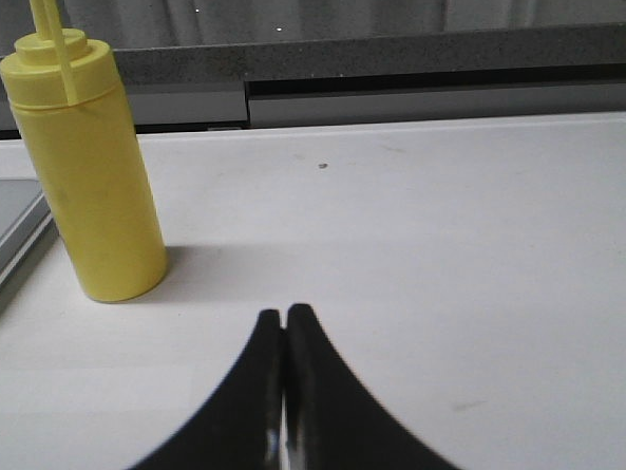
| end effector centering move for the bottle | Left: 119 mm; up: 28 mm |
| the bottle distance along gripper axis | 179 mm |
